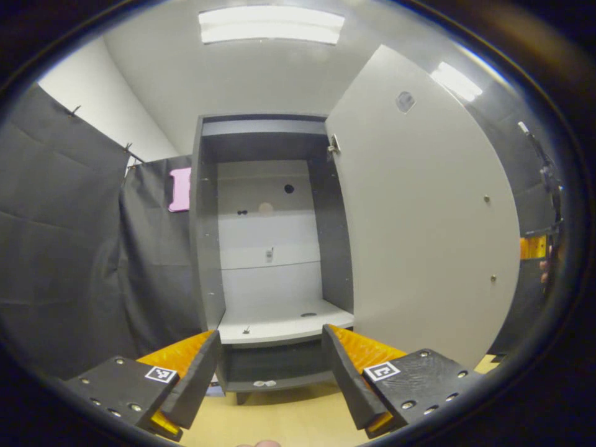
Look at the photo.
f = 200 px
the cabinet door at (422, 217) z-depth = 11 inches.
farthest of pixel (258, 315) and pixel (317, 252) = Pixel (317, 252).
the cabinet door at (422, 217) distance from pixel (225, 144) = 24 inches.
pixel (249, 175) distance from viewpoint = 31 inches.
